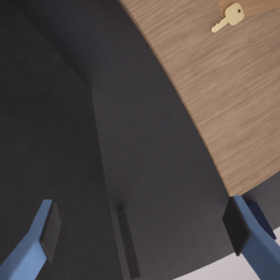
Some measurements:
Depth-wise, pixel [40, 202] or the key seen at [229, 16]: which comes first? key seen at [229, 16]
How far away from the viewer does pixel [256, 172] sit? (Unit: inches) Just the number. 15.6
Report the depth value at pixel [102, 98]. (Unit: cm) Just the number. 113.2
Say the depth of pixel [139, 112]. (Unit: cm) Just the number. 124.1
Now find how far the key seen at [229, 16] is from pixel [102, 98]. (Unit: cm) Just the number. 98.0
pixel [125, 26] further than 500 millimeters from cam Yes.
